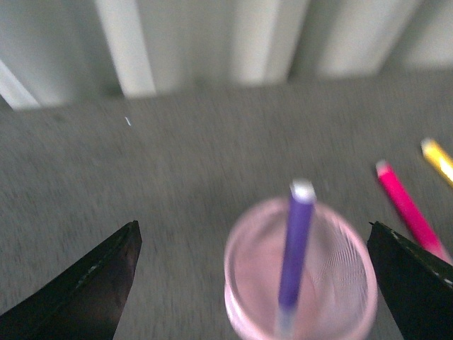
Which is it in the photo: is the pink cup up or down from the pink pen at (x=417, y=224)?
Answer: down
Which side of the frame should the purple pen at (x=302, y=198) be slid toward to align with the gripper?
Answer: left
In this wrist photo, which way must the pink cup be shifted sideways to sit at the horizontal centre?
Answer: left
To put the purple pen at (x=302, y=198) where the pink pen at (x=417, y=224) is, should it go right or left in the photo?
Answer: right
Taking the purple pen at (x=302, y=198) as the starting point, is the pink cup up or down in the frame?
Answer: down
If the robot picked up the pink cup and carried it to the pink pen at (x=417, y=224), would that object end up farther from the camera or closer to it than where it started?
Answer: farther
